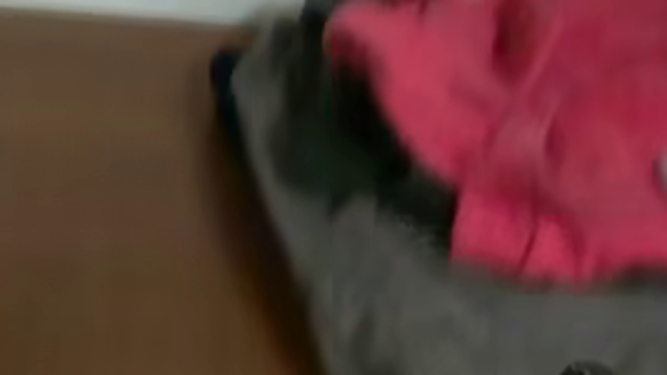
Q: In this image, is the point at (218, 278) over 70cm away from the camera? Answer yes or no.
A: No
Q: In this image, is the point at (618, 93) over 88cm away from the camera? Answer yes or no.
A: No
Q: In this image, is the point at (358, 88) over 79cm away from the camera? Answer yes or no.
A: No
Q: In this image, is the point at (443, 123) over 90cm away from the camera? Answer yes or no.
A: No
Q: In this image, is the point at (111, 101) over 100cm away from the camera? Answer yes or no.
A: No
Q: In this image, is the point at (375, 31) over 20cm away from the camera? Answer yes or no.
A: Yes
